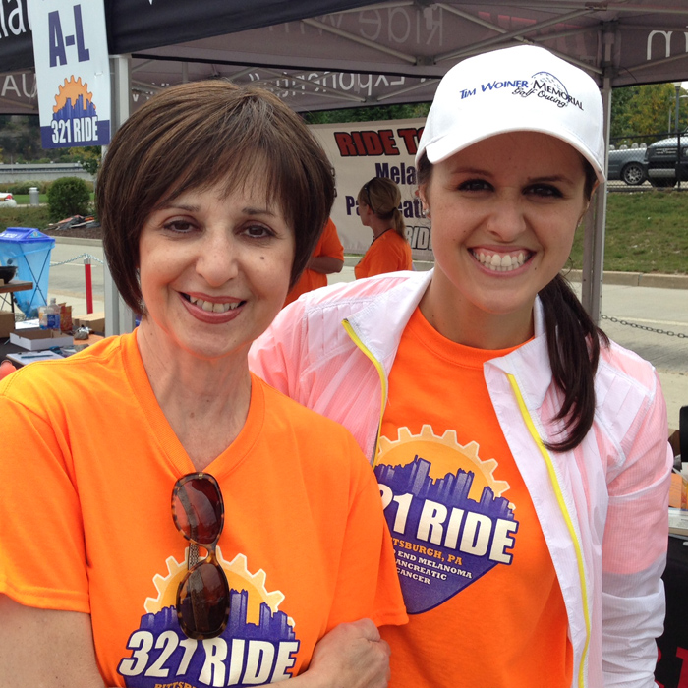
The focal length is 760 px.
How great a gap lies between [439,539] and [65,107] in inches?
117

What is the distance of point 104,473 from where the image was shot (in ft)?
3.46

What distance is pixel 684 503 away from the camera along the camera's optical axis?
8.46 ft

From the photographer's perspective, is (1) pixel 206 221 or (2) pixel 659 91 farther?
(2) pixel 659 91

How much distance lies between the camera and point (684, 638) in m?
2.33

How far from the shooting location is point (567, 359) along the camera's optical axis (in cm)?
152

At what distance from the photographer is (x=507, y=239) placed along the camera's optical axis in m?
1.36

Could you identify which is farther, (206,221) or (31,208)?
(31,208)

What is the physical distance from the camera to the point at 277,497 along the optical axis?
1185 mm

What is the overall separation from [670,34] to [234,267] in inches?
178

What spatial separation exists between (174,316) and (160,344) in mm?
81

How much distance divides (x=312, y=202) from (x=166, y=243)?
0.25 meters

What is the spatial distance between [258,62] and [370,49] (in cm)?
79

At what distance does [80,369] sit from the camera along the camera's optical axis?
113 centimetres

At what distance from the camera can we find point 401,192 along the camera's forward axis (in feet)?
23.1

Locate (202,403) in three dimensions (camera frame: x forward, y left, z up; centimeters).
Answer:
(122, 23, -10)

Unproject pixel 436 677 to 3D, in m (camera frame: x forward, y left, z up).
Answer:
(1.42, -0.17, -0.63)

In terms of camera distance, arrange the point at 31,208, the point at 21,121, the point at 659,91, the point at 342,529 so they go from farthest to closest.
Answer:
the point at 21,121 → the point at 31,208 → the point at 659,91 → the point at 342,529

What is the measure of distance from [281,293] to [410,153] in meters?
5.97

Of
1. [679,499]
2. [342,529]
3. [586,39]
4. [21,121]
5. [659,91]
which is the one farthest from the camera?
[21,121]

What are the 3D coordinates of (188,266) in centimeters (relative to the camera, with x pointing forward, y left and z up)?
(112, 23, 11)

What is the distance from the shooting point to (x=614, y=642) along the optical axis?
1521 mm

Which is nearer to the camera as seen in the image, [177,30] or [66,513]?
[66,513]
